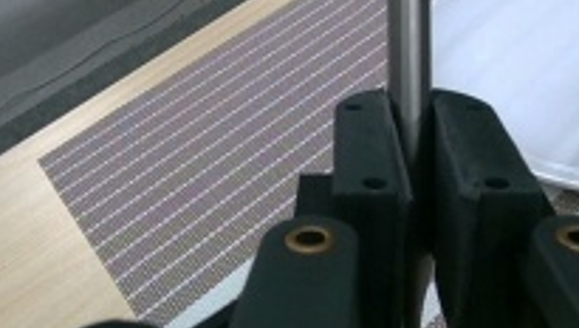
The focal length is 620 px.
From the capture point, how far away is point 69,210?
0.335 metres

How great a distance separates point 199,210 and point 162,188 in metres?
0.030

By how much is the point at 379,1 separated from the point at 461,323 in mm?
336

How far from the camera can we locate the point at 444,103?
10.3cm

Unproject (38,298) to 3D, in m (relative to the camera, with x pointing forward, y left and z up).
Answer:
(0.303, 0.114, -0.061)

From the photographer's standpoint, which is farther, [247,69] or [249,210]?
[247,69]

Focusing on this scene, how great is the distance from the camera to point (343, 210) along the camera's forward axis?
0.257 ft

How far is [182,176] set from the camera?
33.0 centimetres

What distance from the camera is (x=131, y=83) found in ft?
1.307

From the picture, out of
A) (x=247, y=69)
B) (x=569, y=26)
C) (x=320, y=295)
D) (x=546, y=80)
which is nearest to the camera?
(x=320, y=295)

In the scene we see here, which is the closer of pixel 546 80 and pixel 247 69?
pixel 546 80

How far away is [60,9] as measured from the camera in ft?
6.091

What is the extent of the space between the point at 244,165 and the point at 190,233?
0.146ft

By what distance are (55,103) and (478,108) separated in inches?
61.46

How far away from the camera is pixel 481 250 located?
77mm

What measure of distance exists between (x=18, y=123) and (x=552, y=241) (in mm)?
1599

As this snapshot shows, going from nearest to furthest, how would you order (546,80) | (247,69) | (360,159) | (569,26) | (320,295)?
(320,295) < (360,159) < (546,80) < (569,26) < (247,69)

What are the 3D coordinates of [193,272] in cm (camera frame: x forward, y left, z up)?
(28.8, 4.2, -4.8)

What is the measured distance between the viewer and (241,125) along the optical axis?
0.345 m

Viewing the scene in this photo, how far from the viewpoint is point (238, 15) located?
421 millimetres

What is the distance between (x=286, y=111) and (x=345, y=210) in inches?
10.50

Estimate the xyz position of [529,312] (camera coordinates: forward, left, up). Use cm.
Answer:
(7.4, -3.0, -1.8)
